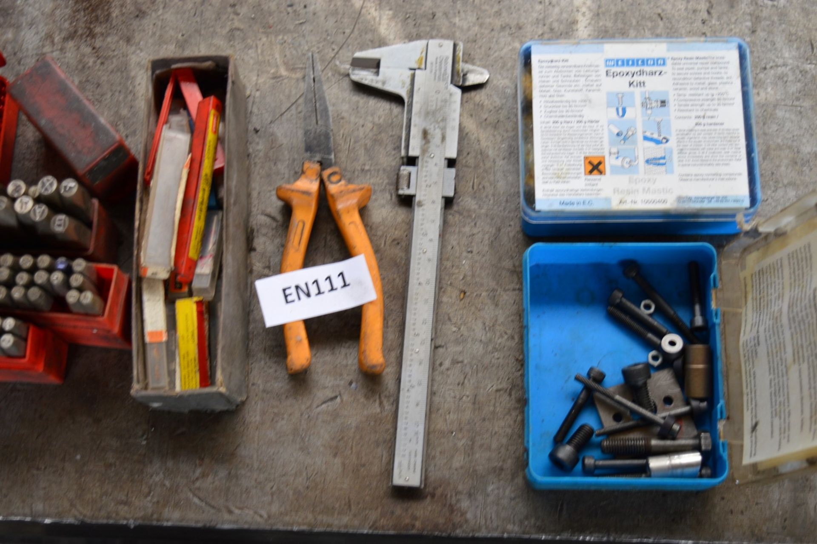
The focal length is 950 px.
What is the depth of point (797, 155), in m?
0.535
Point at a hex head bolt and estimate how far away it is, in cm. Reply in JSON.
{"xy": [655, 445], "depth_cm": 48.1}
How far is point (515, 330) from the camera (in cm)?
51.6
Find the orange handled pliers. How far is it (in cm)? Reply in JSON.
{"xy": [345, 220], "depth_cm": 50.8}
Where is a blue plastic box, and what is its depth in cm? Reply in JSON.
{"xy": [603, 346], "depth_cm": 51.2}
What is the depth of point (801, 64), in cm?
54.7
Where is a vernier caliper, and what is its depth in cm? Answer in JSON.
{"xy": [430, 190], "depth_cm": 52.3}
